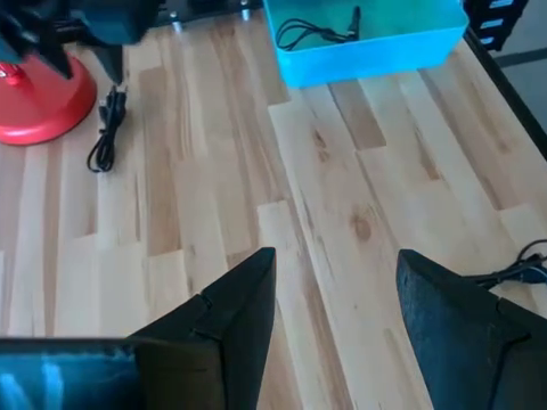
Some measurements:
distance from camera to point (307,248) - 40.7 cm.
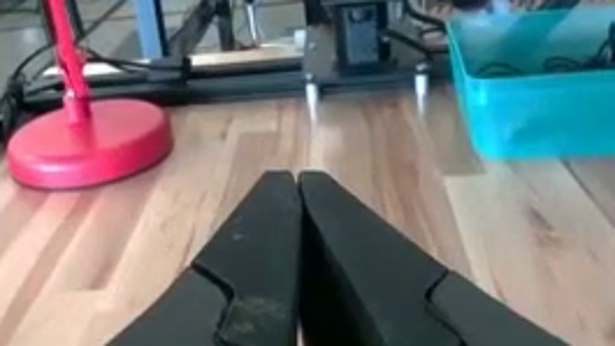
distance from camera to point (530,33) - 72.9 cm.
